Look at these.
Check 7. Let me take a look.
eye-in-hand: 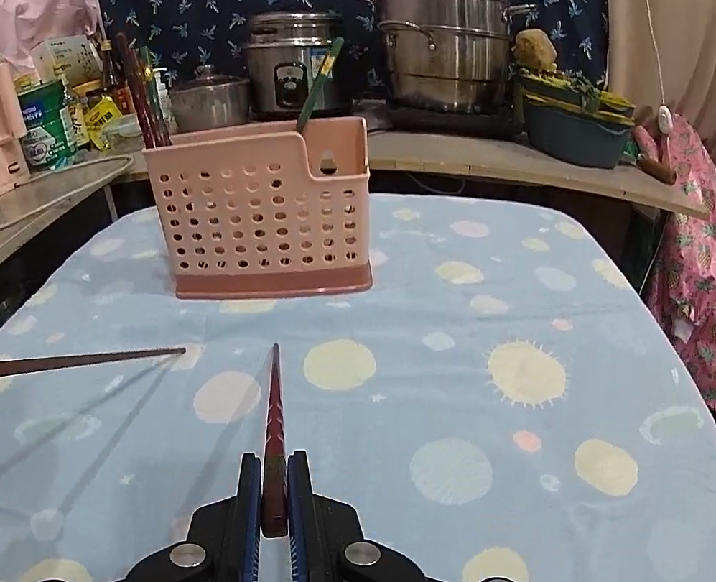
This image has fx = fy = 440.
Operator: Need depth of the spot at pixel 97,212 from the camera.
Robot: 0.678 m.
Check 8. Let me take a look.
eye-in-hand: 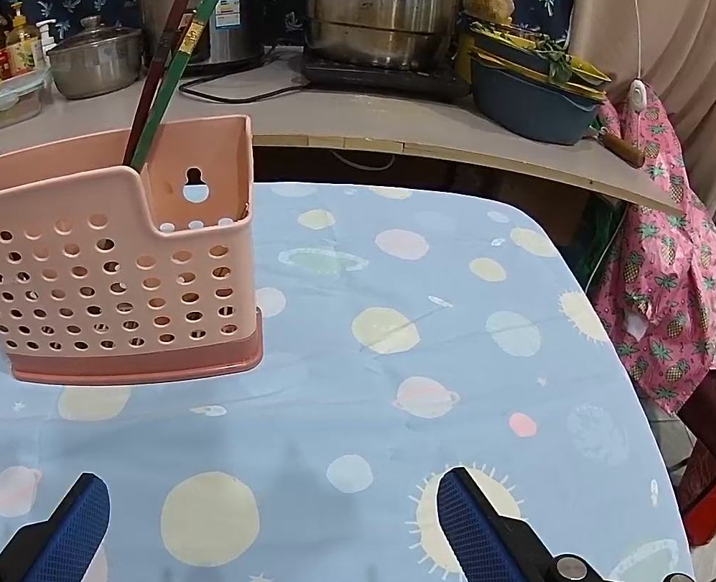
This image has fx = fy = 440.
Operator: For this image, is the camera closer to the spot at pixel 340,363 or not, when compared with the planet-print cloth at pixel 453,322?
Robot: Yes.
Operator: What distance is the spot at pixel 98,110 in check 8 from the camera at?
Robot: 0.591 m.
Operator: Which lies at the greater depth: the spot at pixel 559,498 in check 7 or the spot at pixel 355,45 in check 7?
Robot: The spot at pixel 355,45 in check 7.
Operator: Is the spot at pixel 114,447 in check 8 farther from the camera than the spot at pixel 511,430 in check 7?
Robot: No.
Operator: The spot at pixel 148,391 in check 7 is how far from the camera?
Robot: 0.288 m.
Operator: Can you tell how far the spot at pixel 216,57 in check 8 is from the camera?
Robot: 0.710 m.
